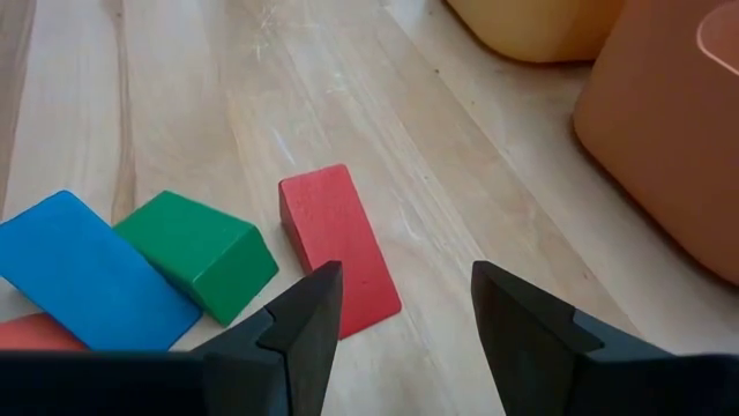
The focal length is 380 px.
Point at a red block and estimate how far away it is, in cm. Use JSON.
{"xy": [327, 225], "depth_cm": 14.7}
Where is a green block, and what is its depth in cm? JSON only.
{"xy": [203, 247], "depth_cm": 13.0}
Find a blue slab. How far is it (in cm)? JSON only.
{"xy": [75, 267], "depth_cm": 12.1}
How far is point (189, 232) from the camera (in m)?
0.137
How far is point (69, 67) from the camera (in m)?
0.205
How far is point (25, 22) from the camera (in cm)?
22.1
